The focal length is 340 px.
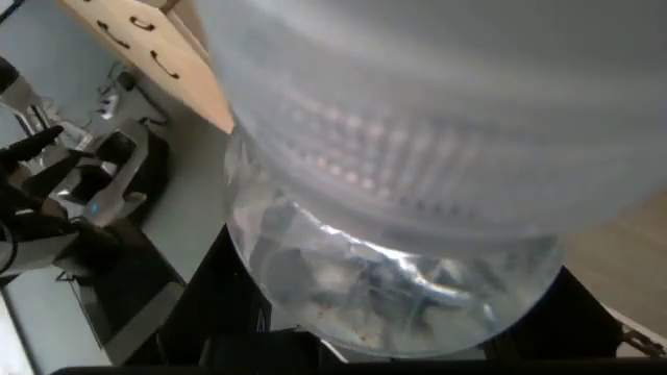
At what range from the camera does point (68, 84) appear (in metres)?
2.408

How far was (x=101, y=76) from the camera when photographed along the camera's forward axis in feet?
7.649

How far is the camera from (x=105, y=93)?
2265 mm

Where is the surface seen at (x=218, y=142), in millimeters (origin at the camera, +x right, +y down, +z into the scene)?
(-576, -214, 1729)

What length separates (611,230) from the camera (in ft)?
1.605

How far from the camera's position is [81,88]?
2.341 m

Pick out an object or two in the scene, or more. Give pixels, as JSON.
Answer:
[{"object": "bottle", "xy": [395, 155]}]

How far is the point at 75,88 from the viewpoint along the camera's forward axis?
2366 millimetres

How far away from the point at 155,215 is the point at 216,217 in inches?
15.39

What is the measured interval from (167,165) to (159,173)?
5.8 centimetres

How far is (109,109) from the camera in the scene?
7.177 feet

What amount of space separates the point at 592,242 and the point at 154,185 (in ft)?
5.972

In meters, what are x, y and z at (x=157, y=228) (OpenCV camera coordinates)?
(-0.844, 0.217, 1.644)

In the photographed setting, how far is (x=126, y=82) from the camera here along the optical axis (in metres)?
2.239
